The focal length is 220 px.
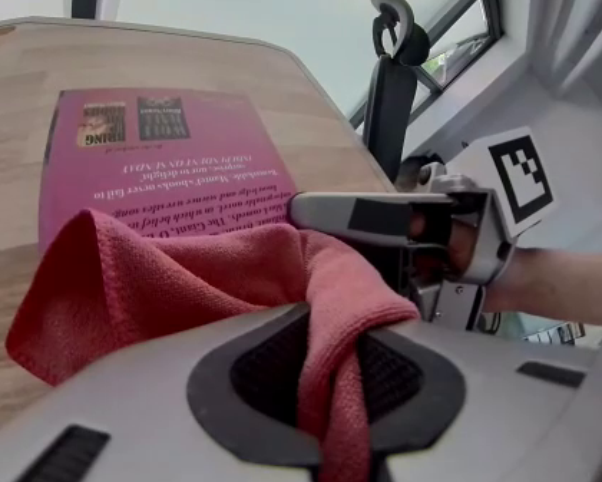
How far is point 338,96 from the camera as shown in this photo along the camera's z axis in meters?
1.285

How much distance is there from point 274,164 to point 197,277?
0.331 feet

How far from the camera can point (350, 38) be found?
830 millimetres

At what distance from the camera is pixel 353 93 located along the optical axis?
1.307 metres

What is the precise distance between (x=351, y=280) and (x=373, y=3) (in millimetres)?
639

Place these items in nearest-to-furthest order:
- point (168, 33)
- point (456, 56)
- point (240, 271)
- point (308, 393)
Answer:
point (308, 393) → point (240, 271) → point (168, 33) → point (456, 56)

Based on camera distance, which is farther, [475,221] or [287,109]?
[287,109]

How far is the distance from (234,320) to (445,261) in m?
0.143

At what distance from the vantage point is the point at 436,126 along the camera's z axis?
183.2cm

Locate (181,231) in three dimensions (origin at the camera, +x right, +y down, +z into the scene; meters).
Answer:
(-0.064, -0.003, 0.110)

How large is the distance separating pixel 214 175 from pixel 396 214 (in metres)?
0.118

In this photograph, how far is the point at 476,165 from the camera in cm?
11.7

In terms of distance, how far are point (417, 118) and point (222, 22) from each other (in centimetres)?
216.4

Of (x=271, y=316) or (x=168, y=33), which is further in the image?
(x=168, y=33)

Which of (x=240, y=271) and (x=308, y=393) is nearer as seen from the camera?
(x=308, y=393)

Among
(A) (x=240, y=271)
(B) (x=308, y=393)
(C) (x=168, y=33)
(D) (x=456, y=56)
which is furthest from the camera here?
(D) (x=456, y=56)

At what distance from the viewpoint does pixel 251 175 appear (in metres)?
0.147

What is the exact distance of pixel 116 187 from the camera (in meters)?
0.097

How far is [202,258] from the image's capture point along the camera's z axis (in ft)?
0.375

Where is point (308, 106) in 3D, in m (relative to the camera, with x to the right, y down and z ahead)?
(0.012, -0.253, 0.359)

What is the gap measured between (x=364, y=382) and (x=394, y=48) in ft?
1.806

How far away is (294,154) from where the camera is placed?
280mm

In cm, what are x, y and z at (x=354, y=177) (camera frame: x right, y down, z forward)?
(8.8, -10.3, 33.5)
